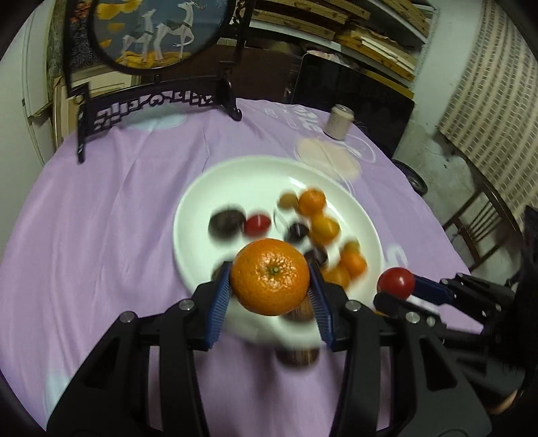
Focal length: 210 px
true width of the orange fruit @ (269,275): 4.1 cm
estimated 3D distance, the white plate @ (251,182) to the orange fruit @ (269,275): 21.4 cm
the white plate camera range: 29.6 cm
